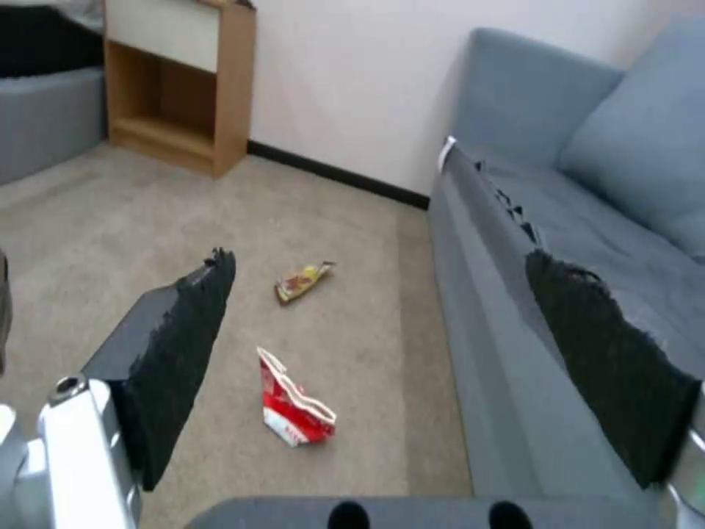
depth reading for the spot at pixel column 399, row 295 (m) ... 1.0
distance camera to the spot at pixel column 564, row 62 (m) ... 1.2
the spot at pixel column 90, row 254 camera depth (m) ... 0.8
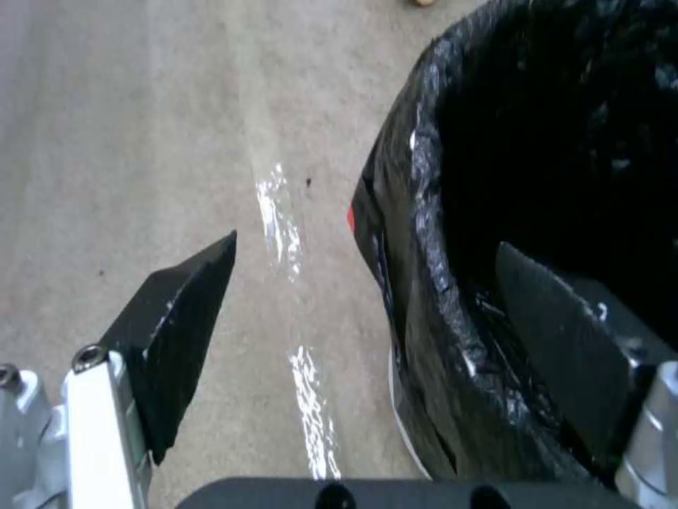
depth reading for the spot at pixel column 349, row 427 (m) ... 0.4
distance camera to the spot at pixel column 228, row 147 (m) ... 0.5
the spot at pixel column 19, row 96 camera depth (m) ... 0.5
